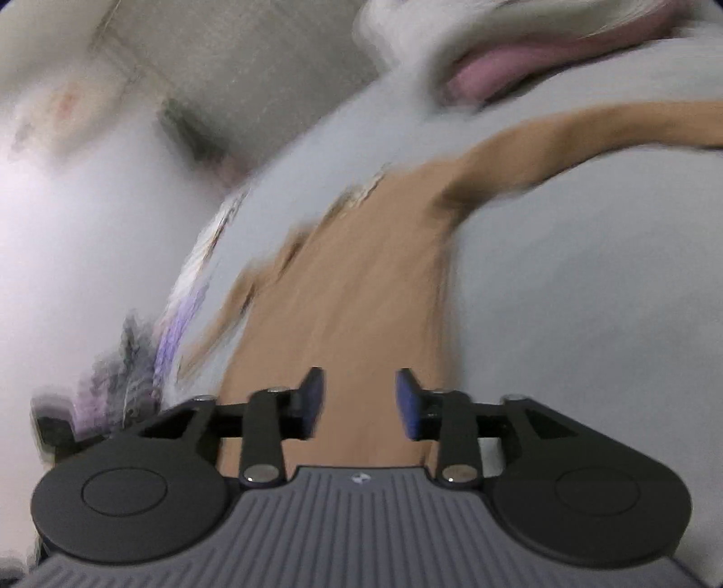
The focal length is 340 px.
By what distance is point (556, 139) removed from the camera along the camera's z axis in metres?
0.264

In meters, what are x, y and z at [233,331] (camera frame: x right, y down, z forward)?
(-0.227, 0.061, 0.559)

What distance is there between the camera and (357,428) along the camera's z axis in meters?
0.247

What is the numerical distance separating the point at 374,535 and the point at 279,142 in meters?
2.903

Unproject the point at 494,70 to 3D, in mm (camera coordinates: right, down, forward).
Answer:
(199, -342, 400)

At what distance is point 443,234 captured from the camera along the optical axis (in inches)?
12.73

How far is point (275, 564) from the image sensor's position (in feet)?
0.116

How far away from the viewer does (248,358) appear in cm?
44.1

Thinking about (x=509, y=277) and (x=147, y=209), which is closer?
(x=509, y=277)

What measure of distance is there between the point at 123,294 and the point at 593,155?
7.234ft

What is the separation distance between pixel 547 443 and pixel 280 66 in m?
2.718

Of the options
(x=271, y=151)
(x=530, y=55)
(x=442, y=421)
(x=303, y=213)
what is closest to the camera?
(x=442, y=421)

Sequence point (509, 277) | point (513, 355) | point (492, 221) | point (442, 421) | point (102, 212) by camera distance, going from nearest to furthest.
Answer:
point (442, 421) < point (513, 355) < point (509, 277) < point (492, 221) < point (102, 212)

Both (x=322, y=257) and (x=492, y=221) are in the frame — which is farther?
(x=322, y=257)

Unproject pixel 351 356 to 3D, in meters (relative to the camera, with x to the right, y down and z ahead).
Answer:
(-0.010, 0.054, 0.304)

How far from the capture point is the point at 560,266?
0.217m

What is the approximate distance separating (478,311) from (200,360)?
53.8cm

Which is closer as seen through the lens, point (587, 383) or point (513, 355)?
point (587, 383)

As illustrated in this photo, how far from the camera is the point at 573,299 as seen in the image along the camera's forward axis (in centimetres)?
19.6

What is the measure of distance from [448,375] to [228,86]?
111.95 inches

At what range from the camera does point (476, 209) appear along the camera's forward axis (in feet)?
1.058

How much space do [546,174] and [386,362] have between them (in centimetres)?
23.3

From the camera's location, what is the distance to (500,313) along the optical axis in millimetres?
232
